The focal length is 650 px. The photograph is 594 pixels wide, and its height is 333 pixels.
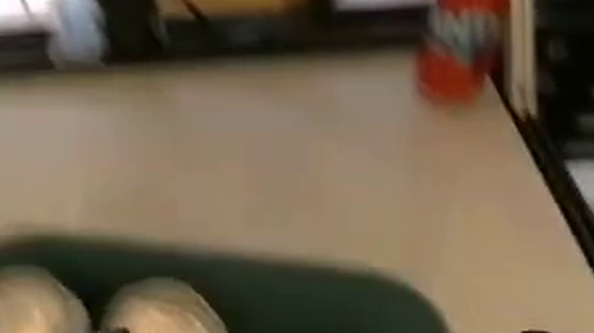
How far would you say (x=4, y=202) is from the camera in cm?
53.2

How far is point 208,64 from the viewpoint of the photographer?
0.69 meters

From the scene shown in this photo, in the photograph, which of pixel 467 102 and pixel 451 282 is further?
pixel 467 102

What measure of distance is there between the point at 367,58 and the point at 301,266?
1.330 feet

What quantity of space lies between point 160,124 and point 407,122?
237mm

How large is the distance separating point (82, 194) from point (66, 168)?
3.9 centimetres

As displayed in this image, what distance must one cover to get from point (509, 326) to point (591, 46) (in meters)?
0.44

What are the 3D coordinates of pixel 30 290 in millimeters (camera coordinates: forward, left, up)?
(312, 135, -62)

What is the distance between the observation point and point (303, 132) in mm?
623

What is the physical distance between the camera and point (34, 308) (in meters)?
0.30

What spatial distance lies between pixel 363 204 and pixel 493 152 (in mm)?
144

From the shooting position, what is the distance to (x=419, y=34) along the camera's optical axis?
2.374 ft

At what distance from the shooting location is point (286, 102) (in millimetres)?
653

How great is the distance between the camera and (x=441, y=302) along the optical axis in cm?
49.2

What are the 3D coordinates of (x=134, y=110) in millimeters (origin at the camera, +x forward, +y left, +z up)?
(634, 160, 54)

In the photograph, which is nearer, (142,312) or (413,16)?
(142,312)

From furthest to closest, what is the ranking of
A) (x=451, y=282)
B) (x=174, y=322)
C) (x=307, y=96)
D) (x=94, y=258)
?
1. (x=307, y=96)
2. (x=451, y=282)
3. (x=94, y=258)
4. (x=174, y=322)

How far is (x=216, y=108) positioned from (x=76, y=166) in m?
0.15

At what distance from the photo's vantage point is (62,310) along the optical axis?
308mm

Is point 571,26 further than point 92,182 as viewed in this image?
Yes

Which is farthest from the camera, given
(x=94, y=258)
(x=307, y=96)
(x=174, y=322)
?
(x=307, y=96)

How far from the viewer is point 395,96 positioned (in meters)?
0.67

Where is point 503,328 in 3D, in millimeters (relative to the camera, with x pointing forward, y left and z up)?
(476, -151, -119)
